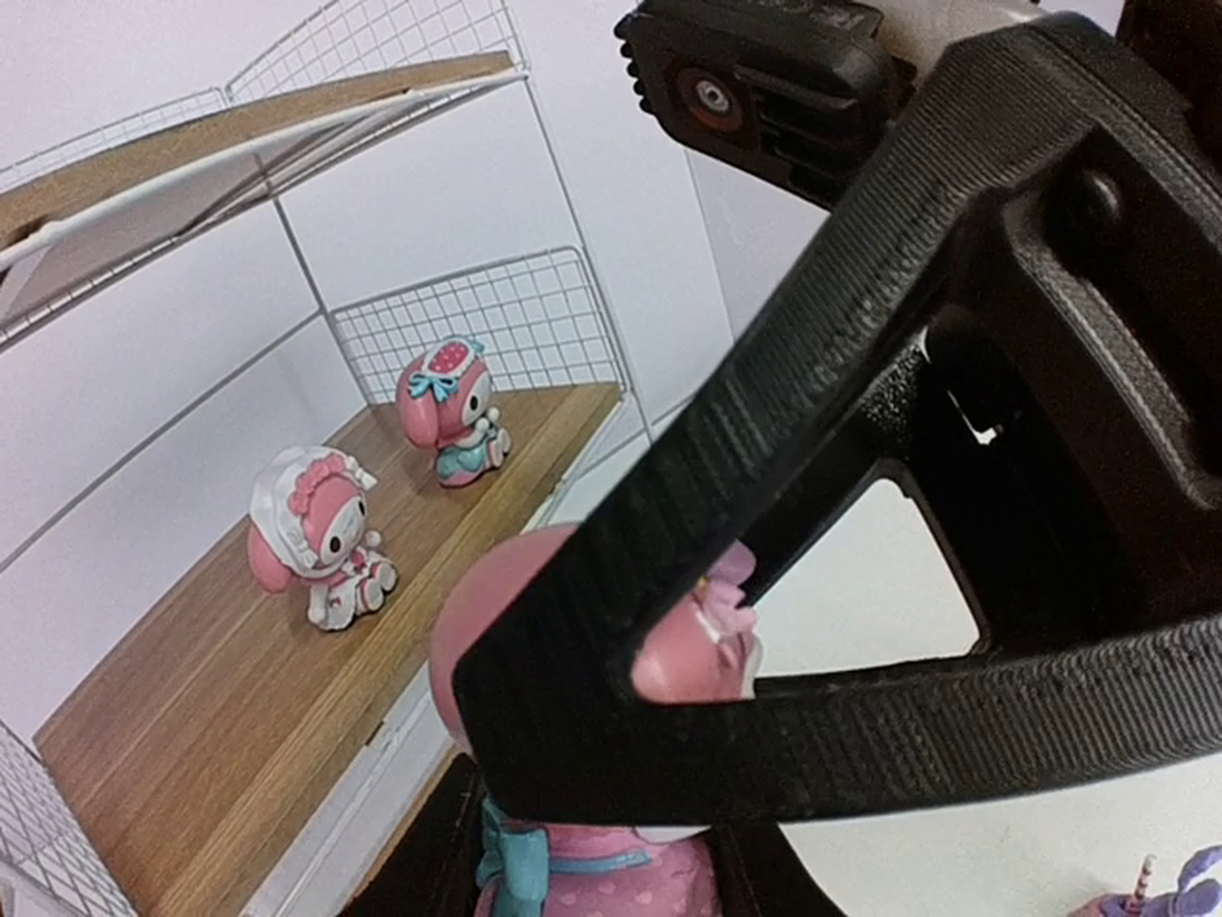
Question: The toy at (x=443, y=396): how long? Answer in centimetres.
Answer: roughly 5.8cm

